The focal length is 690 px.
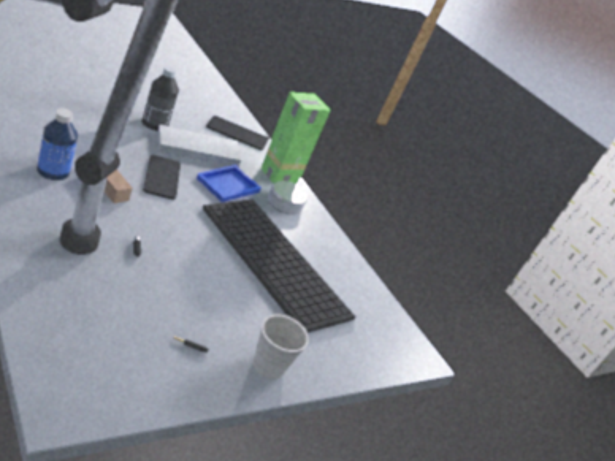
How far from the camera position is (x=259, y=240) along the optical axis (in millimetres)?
1361

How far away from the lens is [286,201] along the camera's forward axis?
148.2cm

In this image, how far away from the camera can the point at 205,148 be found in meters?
1.556

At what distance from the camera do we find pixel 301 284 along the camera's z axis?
1.300 metres

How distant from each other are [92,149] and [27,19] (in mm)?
967

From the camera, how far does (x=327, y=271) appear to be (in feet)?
4.568

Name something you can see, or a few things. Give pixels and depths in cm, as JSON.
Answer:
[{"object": "cup", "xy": [284, 336], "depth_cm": 112.8}, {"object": "box", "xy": [198, 146], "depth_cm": 155.2}, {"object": "can", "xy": [287, 197], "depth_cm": 149.2}]

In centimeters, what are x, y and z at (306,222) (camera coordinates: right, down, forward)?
(-0.2, -1.7, 150.7)

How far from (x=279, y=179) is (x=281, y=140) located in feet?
0.306

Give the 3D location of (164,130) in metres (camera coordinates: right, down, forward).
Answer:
(-0.328, -0.229, 1.551)

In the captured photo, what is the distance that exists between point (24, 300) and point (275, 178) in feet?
2.267

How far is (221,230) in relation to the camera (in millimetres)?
1356

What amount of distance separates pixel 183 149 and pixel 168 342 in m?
0.572

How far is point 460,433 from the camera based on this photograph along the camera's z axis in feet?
8.332

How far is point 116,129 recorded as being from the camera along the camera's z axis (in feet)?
3.376
